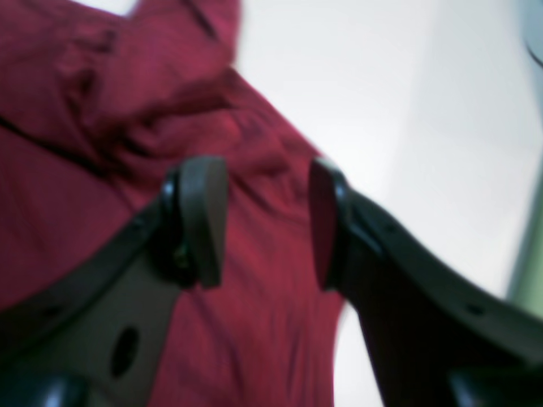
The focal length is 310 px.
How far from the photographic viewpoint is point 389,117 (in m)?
0.267

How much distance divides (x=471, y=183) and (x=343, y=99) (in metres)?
0.148

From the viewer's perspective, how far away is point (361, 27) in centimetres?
27.3

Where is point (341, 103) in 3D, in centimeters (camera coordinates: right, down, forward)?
(5.7, -8.1, 25.2)

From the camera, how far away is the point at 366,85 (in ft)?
0.864

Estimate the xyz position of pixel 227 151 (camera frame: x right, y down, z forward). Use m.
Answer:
(-0.031, -0.037, 0.217)

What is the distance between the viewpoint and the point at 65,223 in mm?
180

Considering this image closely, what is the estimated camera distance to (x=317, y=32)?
0.255 metres

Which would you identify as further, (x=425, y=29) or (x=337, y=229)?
(x=425, y=29)

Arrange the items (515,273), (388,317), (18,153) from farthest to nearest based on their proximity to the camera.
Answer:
(515,273)
(18,153)
(388,317)

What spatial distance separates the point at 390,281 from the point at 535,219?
33.6 centimetres

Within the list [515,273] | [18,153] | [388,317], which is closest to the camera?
[388,317]

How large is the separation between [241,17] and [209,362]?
0.242 meters

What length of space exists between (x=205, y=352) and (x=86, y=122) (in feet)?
0.528

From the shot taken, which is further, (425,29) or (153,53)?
(425,29)

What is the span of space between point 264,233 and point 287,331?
6.8cm

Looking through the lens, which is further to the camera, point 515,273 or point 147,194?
point 515,273

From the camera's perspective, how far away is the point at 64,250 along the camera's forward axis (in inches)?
6.97

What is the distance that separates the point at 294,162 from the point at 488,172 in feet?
0.671

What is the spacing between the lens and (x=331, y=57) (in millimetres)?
256

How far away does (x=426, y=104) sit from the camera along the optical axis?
286mm

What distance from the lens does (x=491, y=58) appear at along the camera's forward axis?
33.3 centimetres

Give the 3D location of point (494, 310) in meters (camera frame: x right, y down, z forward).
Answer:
(0.038, 0.018, 0.054)
